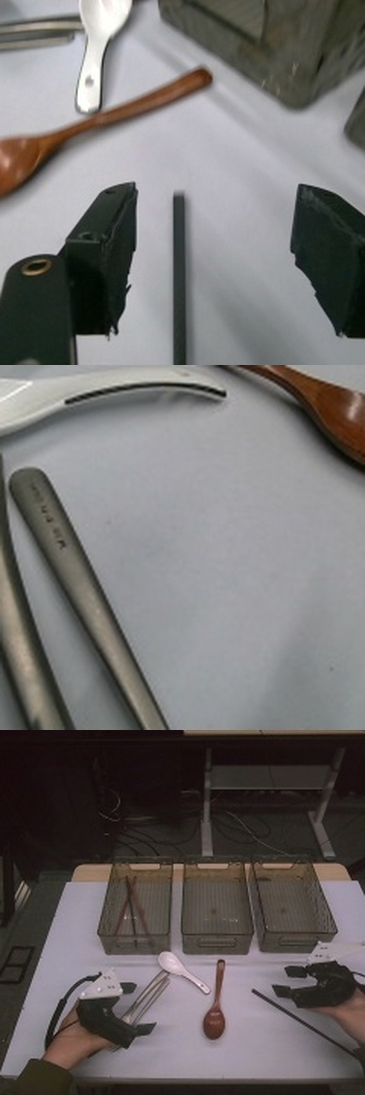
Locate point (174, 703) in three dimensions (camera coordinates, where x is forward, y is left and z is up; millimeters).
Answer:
(132, 2, -41)

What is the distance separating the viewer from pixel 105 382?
0.19 meters

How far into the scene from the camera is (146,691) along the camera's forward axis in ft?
0.43

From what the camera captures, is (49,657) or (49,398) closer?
(49,657)

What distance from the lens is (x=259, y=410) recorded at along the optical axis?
21.1 cm

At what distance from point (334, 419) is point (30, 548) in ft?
0.41

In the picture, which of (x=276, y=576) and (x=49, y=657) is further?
(x=276, y=576)

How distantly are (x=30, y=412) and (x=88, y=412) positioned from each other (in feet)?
0.09

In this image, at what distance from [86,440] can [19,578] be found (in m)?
0.07

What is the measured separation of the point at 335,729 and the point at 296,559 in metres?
0.06

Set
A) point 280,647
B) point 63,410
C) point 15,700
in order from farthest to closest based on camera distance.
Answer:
point 63,410, point 280,647, point 15,700

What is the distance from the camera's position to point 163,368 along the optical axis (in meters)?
0.20

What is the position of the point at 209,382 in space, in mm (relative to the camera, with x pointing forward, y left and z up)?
(202, -11, 67)

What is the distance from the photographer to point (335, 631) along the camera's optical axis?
15.2 centimetres

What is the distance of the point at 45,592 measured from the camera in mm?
146

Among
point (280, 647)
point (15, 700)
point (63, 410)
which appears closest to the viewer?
point (15, 700)

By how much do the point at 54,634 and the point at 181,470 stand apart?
7.7 cm

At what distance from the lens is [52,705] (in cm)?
12.2

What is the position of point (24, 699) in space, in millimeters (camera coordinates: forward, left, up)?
(122, 39, -37)

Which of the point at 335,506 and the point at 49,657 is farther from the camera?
the point at 335,506

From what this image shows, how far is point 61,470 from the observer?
0.17 meters

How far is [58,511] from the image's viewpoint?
160 millimetres

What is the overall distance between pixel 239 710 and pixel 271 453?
0.338 feet
